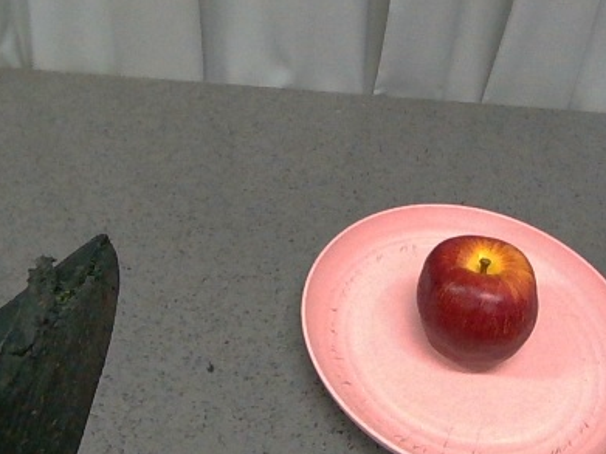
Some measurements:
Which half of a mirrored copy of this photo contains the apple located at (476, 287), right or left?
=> Left.
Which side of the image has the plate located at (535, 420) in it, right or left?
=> Right.
